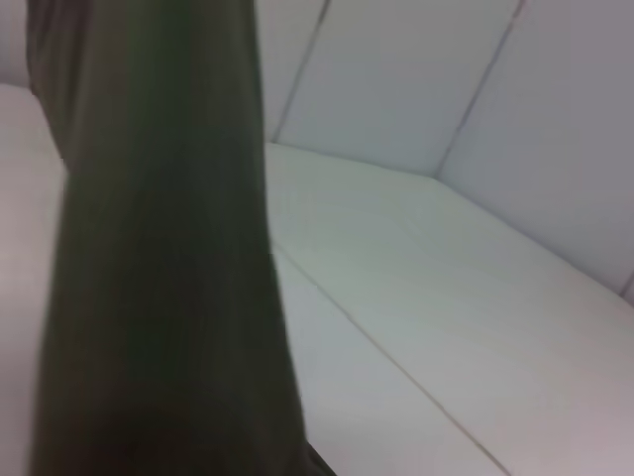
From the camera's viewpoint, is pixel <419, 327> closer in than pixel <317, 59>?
Yes.
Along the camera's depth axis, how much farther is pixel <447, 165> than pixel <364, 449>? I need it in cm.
79.1cm.
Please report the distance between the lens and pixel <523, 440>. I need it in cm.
41.2cm.
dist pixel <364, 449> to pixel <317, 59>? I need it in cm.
60.5cm.
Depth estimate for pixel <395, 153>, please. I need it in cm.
102.0cm.
